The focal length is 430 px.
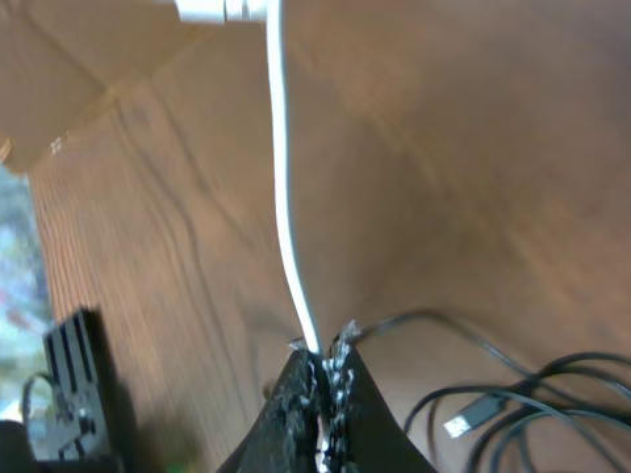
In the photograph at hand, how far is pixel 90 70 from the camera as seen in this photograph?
662 millimetres

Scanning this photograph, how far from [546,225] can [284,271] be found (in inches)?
9.46

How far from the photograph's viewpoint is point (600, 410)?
0.935 feet

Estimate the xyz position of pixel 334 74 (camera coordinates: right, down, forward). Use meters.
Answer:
(0.024, -0.201, 0.525)

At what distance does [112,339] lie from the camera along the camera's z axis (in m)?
0.484

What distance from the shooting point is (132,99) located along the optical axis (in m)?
0.686

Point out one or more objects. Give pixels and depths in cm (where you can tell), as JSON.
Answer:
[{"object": "white cable", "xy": [281, 197]}, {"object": "plug", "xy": [466, 423], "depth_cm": 31.3}]

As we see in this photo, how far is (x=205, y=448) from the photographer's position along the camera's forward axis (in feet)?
1.261

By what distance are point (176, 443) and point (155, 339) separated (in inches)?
4.37

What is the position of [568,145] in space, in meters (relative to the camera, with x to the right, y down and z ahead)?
(0.222, -0.080, 0.371)

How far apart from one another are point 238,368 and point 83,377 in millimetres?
180

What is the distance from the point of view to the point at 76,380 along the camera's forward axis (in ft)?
1.486

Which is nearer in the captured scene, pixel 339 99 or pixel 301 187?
pixel 301 187

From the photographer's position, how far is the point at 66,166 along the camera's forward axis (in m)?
0.679

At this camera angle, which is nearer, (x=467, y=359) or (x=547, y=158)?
(x=467, y=359)

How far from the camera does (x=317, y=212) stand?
0.446 meters

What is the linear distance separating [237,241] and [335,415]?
1.372 ft

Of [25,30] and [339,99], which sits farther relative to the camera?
[25,30]
